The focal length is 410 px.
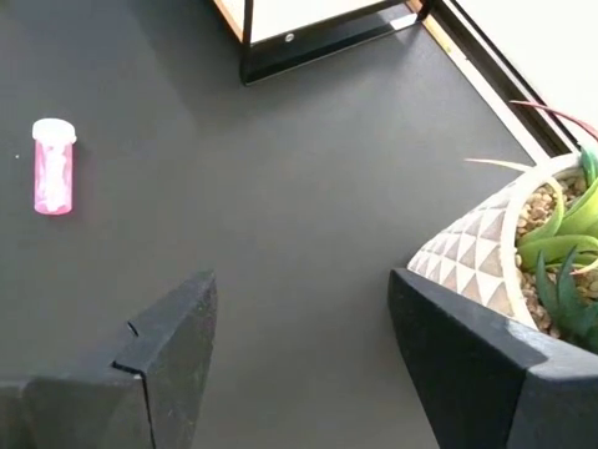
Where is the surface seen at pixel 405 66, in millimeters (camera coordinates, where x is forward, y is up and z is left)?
(377, 144, -97)

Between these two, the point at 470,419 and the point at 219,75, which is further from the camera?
the point at 219,75

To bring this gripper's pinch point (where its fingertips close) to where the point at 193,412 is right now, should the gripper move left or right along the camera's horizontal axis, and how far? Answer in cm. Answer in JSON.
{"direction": "left", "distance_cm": 2.6}

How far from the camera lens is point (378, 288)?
295 mm

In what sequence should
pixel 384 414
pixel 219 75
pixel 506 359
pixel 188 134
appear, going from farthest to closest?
pixel 219 75, pixel 188 134, pixel 384 414, pixel 506 359

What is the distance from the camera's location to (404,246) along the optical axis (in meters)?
0.311

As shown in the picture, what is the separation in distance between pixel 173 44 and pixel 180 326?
0.326 metres

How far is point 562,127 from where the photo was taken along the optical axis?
0.362 meters

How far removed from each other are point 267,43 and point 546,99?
25.2 cm

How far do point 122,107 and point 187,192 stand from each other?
0.292 feet

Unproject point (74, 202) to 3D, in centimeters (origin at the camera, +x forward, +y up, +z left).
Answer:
(27.5, 1.5, 15.8)

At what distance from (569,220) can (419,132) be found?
19.9cm

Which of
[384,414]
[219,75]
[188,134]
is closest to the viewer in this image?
[384,414]

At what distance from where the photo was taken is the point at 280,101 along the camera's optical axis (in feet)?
1.106

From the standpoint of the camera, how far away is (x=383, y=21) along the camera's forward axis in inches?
15.14

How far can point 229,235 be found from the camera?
28.8cm

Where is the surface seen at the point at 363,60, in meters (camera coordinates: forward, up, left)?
(0.370, 0.148, -0.058)

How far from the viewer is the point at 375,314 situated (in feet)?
0.943

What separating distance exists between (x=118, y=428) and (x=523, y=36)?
18.75 inches

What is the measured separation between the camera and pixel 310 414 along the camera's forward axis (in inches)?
10.08

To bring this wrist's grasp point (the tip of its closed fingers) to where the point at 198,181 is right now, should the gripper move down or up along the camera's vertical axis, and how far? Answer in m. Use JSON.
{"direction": "up", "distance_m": 0.050}

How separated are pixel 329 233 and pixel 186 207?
10.6 centimetres

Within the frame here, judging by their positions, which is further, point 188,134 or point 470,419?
point 188,134

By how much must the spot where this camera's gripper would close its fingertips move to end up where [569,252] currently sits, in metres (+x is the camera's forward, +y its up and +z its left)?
(0.057, 0.007, -0.103)

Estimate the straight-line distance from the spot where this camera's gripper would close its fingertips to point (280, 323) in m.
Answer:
0.171

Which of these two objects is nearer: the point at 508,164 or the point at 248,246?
the point at 248,246

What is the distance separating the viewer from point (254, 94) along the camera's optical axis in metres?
0.335
